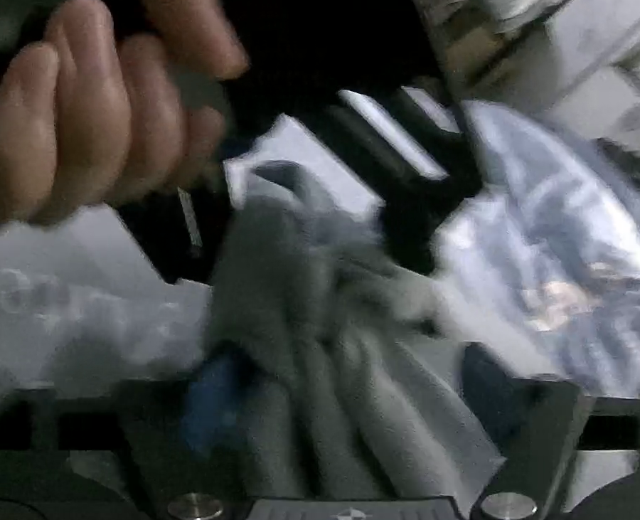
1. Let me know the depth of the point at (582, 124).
Roughly 1.330 m.
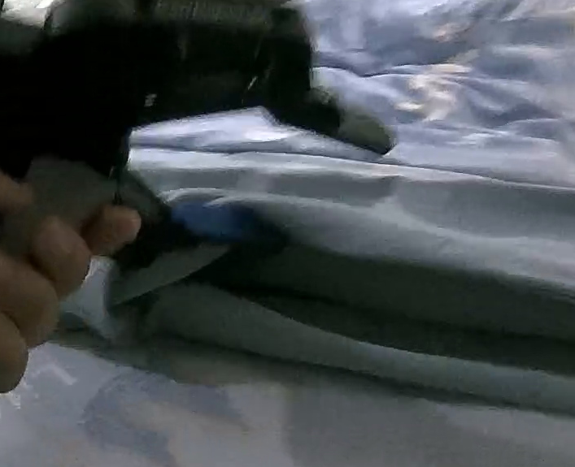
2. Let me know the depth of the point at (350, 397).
Roughly 0.268 m.
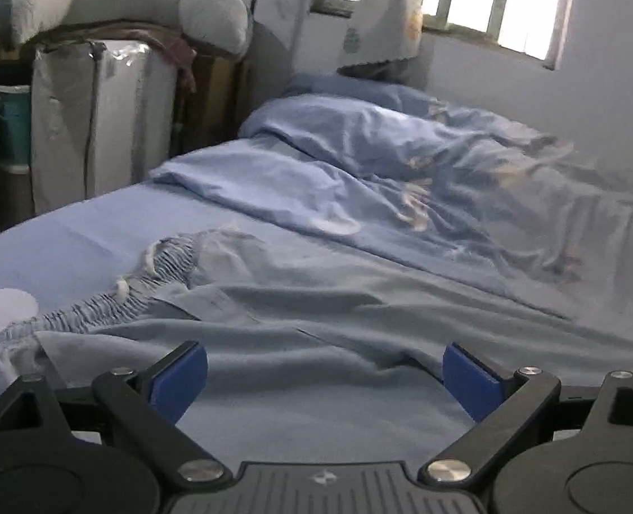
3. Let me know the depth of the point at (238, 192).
Roughly 0.845 m.
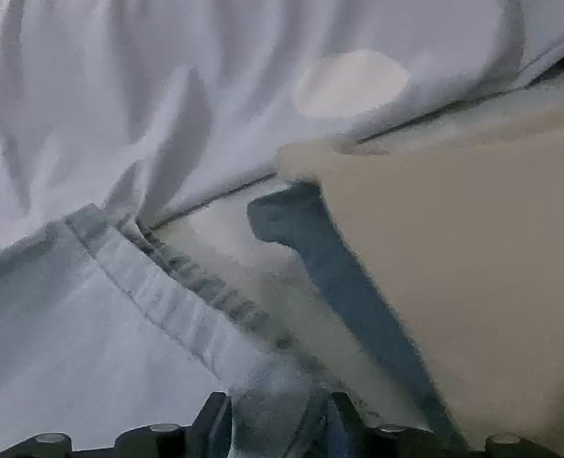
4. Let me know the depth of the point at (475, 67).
Roughly 0.402 m.
